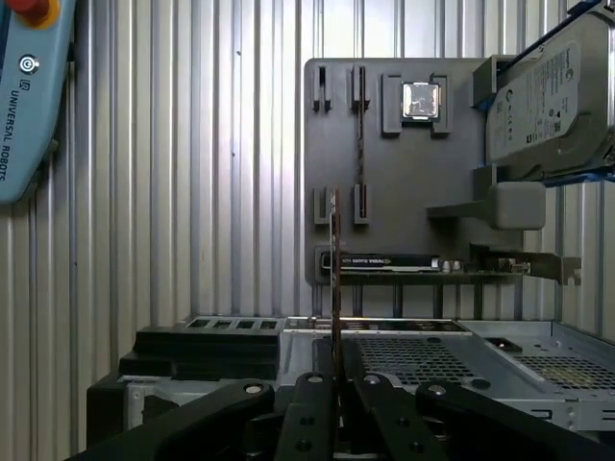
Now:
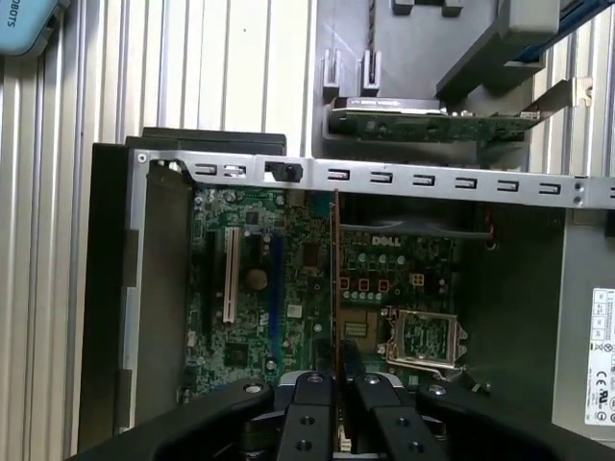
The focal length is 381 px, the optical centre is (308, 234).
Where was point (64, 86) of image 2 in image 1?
[56, 220]
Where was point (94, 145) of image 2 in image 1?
[89, 390]
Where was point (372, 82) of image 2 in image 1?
[363, 216]
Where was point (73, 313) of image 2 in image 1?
[76, 446]
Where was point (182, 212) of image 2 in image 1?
hidden
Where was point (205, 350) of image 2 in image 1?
out of view
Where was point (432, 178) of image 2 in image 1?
hidden
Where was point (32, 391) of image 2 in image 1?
out of view
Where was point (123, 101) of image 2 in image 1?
[115, 235]
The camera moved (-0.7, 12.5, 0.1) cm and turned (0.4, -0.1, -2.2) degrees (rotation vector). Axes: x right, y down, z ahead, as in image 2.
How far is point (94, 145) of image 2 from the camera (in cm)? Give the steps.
Same point in image 1: (89, 390)
Lens distortion: small
Corrected for the turn = (89, 390) rotated by (-0.4, 0.1, 2.2) degrees = (83, 384)
Parallax in y = 384 − 145 = 239 px
Pixels from centre = 384 − 234 = 150 px
Depth = (focal length × move down − pixels from centre × move ahead) ÷ parallax = (381 × 12.5 − 150 × 0.1) ÷ 239 = (4762.5 − 15) ÷ 239 = 4747.5 ÷ 239 = 19.9 cm
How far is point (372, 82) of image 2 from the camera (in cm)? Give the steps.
Same point in image 1: (363, 216)
Lens distortion: small
Corrected for the turn = (363, 216) rotated by (-0.4, 0.1, 2.2) degrees = (364, 221)
Parallax in y = 221 − 82 = 139 px
Pixels from centre = 221 − 234 = -13 px
Depth = (focal length × move down − pixels from centre × move ahead) ÷ parallax = (381 × 12.5 − (-13) × 0.1) ÷ 139 = (4762.5 − (-1.3)) ÷ 139 = 4763.8 ÷ 139 = 34.3 cm
